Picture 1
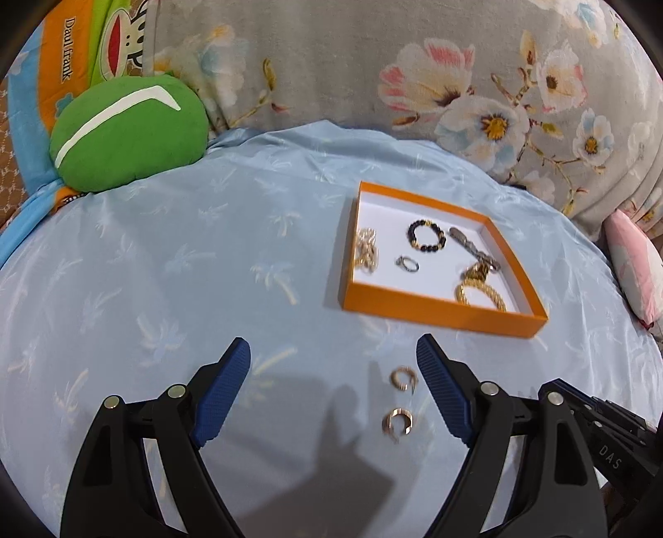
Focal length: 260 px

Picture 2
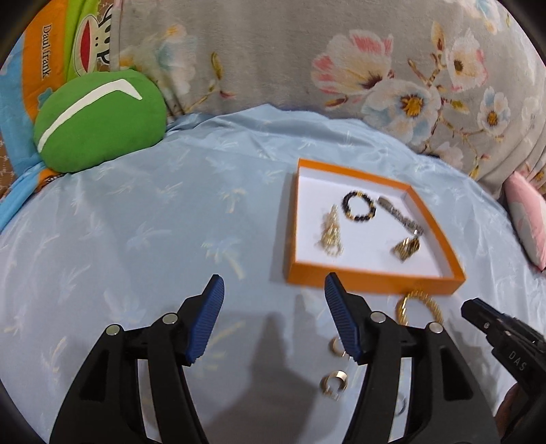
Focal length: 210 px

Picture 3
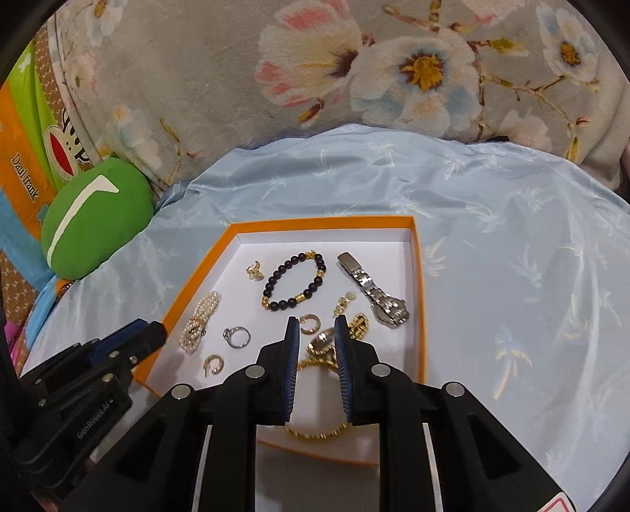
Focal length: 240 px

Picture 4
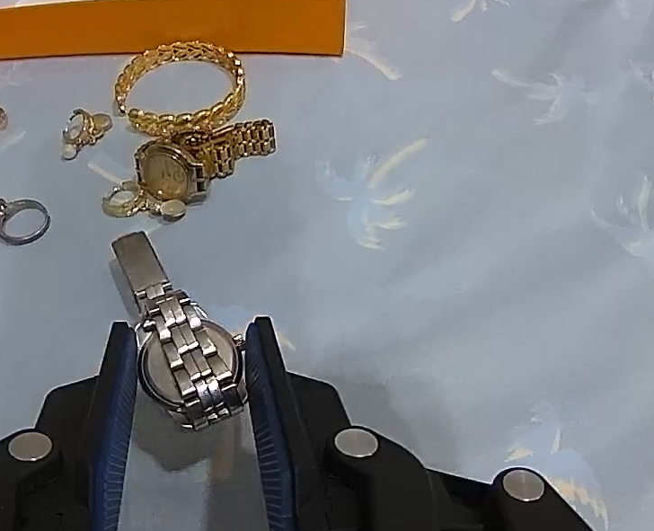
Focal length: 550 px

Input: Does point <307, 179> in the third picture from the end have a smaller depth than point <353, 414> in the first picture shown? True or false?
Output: false
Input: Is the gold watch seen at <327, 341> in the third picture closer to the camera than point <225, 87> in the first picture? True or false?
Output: true
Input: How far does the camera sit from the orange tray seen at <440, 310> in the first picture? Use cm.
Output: 18.6 cm
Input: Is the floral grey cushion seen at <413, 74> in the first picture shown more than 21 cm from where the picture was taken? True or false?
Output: true
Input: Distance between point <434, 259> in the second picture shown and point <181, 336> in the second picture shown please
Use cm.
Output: 29.2 cm
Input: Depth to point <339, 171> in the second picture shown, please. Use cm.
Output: 31.3 cm
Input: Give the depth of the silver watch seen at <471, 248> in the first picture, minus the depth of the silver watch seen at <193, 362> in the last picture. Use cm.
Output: 18.1 cm
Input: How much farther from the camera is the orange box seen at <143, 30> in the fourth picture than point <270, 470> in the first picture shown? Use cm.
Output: 12.9 cm
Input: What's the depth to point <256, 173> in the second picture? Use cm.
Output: 31.9 cm
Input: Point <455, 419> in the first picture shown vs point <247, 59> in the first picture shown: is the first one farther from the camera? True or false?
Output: false
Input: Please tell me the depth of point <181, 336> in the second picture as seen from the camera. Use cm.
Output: 6.9 cm
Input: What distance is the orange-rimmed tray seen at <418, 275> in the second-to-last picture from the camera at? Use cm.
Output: 17.2 cm
